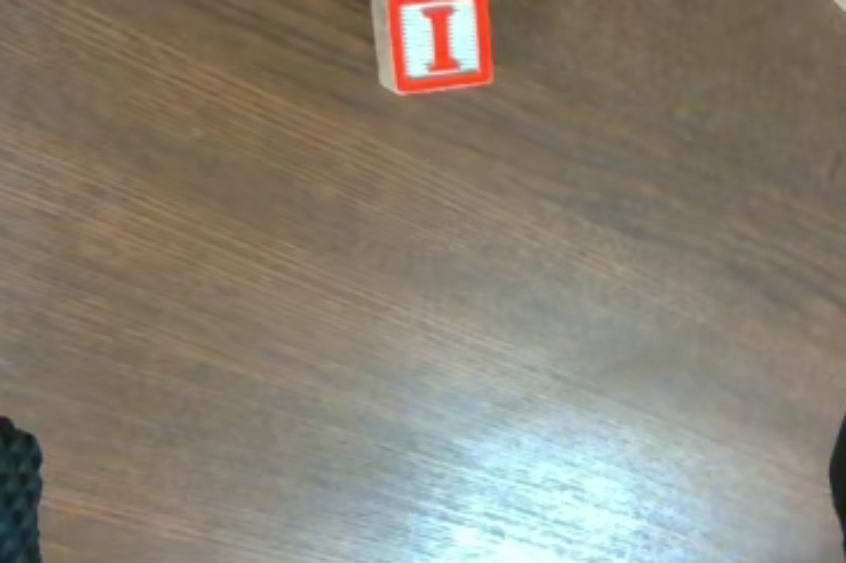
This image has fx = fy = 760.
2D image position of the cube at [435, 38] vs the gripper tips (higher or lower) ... Higher.
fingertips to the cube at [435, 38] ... 150 mm.
